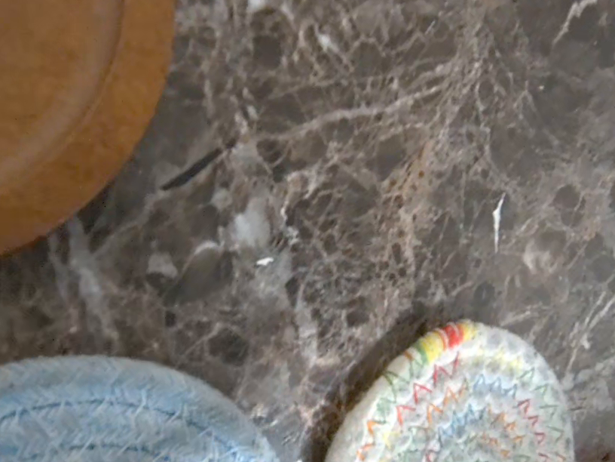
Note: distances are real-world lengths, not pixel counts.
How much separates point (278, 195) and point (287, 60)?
0.032 metres

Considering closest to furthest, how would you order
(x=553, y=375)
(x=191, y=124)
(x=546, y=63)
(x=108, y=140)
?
1. (x=108, y=140)
2. (x=191, y=124)
3. (x=553, y=375)
4. (x=546, y=63)

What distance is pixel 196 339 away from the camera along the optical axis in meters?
0.116

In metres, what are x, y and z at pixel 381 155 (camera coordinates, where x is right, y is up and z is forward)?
(0.021, 0.019, 0.150)

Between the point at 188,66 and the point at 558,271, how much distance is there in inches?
5.84

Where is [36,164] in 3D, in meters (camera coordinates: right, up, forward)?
(-0.049, 0.011, 0.093)

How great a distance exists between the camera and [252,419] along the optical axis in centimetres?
12.2

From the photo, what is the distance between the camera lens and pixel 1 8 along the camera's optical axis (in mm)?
94

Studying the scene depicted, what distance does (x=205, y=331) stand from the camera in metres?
0.118

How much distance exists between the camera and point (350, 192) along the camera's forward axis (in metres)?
0.143

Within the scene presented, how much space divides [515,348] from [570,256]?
5.3 centimetres

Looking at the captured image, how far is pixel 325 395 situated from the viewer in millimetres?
134

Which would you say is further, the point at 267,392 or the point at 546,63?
the point at 546,63

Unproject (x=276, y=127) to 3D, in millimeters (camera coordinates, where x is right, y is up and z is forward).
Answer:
(-8, 23, 132)

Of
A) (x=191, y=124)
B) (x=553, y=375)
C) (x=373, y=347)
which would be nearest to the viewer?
(x=191, y=124)

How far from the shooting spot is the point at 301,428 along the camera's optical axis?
130 millimetres

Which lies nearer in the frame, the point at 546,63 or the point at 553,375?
the point at 553,375

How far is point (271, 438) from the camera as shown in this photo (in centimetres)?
12.5

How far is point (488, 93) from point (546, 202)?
45mm

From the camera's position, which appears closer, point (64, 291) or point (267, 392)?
point (64, 291)

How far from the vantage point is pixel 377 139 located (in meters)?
0.149

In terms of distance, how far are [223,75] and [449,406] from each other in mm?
107

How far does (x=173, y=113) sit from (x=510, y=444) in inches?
5.51
